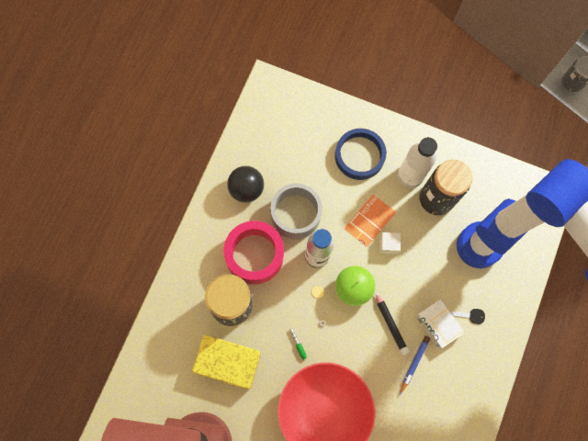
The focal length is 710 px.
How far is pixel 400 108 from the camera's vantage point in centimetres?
237.2

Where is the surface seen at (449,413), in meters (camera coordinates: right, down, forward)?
(0.265, 0.330, 1.219)

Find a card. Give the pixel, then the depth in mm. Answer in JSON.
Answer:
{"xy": [369, 220], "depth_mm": 1300}

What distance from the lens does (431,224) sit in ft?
4.273

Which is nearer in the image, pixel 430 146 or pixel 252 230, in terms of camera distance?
pixel 430 146

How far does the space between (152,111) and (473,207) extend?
1.348 m

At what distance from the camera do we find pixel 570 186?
910 millimetres

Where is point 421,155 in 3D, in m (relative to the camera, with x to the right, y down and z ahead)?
(0.212, -0.108, 1.190)

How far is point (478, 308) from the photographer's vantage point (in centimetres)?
126.6

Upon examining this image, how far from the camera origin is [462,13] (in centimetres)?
237.9

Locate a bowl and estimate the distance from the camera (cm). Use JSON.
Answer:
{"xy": [326, 405], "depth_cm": 121.3}

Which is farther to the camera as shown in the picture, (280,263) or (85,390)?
(85,390)

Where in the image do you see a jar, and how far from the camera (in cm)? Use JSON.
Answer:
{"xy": [446, 186], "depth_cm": 118.0}

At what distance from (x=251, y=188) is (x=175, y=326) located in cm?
27.6

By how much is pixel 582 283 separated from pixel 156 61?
1555 millimetres

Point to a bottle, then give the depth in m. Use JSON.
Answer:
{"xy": [418, 163], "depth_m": 1.205}

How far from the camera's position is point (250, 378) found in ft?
3.899

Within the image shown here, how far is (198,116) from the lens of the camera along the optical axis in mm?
2346

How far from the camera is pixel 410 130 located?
1348mm

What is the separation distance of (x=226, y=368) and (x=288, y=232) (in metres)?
0.257
